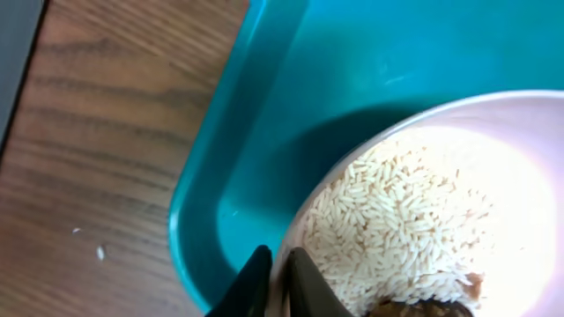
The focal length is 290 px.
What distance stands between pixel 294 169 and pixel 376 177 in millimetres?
33

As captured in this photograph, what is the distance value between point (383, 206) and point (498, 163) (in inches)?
1.73

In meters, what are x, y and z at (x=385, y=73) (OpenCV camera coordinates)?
(0.041, -0.032, 0.110)

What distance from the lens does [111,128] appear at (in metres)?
0.121

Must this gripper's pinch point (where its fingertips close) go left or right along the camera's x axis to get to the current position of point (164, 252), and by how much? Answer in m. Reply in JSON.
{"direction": "left", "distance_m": 0.053}

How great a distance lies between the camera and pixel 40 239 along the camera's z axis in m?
0.132

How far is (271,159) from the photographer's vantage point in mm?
118

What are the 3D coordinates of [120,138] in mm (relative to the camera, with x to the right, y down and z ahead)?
(-68, -8, 121)

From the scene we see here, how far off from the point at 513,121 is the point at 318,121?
0.213 feet

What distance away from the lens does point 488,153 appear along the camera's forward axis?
101 mm

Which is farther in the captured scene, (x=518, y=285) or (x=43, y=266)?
(x=43, y=266)

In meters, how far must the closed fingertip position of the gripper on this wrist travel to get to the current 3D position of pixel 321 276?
0.026

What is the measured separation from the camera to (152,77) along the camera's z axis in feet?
0.381

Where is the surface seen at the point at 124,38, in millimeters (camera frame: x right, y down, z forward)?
(-62, -48, 113)

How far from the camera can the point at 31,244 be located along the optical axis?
0.435 feet

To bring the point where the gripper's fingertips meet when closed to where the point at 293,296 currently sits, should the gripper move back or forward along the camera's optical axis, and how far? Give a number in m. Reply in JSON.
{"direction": "back", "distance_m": 0.025}

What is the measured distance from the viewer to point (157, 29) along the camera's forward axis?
0.112 meters

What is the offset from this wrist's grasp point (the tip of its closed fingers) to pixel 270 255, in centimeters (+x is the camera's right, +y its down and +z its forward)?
(-0.3, -0.5, -1.0)

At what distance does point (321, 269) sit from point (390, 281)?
0.027m

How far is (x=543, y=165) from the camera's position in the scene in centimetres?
10.0

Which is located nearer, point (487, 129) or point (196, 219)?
point (487, 129)

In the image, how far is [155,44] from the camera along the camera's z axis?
0.372ft

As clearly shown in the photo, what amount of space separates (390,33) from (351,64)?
0.060ft
